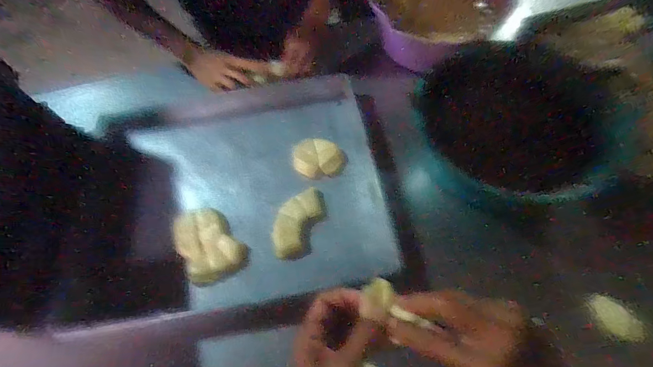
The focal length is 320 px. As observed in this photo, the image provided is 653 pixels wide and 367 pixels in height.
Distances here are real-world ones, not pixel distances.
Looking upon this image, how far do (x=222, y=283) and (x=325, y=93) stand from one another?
0.426 metres

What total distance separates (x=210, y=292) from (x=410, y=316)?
1.116 ft

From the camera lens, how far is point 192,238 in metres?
0.556

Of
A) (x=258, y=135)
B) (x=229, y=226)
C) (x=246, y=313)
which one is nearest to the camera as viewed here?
(x=246, y=313)

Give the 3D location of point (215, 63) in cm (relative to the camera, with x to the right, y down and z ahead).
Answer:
(-23.5, -25.4, 68.4)

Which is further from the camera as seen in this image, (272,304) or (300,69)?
(300,69)

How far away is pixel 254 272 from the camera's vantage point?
52.7cm

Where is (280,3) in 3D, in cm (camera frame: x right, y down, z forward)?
(-9.6, -37.9, 68.1)

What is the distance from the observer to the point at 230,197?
599mm

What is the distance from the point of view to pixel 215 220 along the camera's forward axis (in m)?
0.575

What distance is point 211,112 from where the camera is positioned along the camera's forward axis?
669 millimetres

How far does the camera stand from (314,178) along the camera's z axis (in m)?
0.595

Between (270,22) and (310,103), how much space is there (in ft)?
0.625

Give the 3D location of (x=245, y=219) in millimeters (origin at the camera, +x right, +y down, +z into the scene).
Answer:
(-145, 63, 577)

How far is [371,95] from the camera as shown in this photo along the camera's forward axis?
0.666 meters

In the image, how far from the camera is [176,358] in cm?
43.4

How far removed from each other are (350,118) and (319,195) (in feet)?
0.612

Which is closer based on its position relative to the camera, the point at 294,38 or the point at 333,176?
the point at 333,176

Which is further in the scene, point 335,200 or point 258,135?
point 258,135

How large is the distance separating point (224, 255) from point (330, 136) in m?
0.300

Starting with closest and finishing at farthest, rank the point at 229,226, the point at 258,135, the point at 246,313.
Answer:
the point at 246,313 → the point at 229,226 → the point at 258,135

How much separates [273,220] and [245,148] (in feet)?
0.547

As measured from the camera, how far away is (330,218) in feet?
1.865
